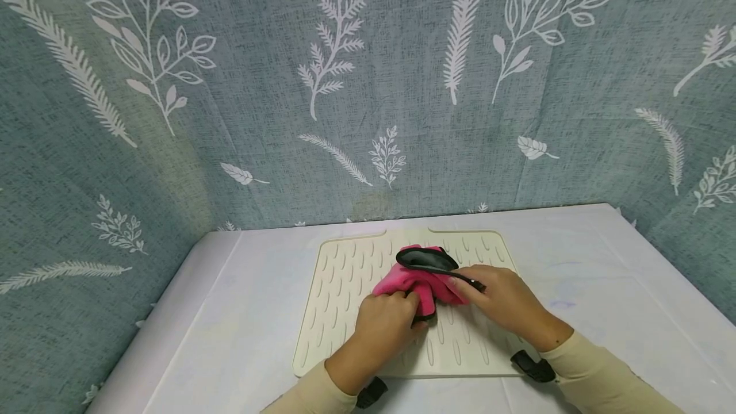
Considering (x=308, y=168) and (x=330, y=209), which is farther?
(x=330, y=209)

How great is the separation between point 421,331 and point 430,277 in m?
0.10

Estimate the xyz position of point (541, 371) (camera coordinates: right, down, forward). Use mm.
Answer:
(212, 235, 360)

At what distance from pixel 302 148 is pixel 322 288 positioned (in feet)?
1.03

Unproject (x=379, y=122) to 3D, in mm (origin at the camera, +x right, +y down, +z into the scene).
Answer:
(5, -181, 539)

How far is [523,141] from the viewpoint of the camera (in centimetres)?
56.3

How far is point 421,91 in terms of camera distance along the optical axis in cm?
50.4

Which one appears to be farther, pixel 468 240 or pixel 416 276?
pixel 468 240

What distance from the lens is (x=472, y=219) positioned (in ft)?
2.14

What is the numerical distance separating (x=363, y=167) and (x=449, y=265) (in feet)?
0.92

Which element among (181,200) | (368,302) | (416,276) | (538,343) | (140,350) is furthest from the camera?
(181,200)

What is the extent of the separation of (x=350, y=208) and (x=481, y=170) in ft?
1.03

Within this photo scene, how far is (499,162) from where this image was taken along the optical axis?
0.60 metres

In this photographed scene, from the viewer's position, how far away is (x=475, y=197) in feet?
2.13

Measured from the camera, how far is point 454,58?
0.47 metres

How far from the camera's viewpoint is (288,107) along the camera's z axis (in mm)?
510

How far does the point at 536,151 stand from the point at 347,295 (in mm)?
504

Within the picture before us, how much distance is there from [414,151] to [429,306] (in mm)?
332

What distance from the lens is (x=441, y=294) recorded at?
463 mm

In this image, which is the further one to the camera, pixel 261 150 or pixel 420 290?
pixel 261 150

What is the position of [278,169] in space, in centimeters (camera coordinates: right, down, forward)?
(-21.1, -8.9, 59.4)

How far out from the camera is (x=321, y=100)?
0.51 meters

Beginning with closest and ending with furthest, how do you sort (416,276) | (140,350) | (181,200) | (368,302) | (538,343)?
(538,343), (368,302), (416,276), (140,350), (181,200)
